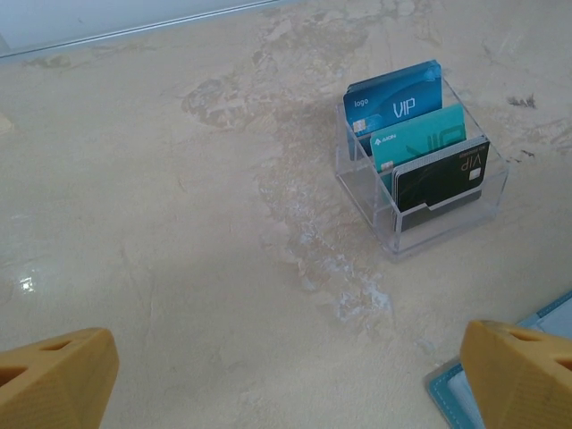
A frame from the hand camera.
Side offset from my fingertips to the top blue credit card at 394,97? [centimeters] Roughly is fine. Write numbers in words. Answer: Right: nine centimetres
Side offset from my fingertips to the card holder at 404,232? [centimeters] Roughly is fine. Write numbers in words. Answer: Right: ten centimetres
